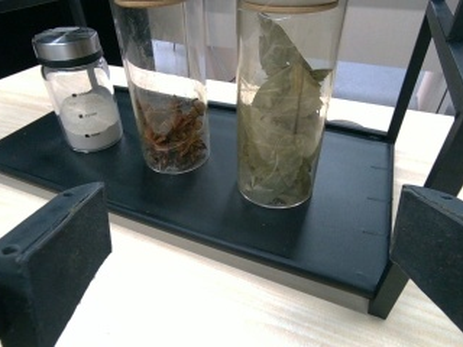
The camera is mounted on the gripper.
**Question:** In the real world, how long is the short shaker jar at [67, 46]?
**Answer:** 11.7 centimetres.

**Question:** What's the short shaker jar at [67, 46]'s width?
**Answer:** 5.7 centimetres.

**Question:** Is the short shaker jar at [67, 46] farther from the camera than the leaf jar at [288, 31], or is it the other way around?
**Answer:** The short shaker jar.

